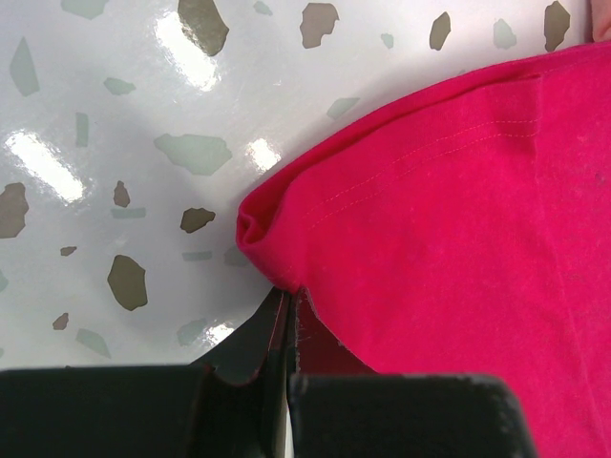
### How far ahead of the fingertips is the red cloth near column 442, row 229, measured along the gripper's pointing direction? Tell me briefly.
Looks like 0.03m.

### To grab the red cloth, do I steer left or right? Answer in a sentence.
It's right for the red cloth.

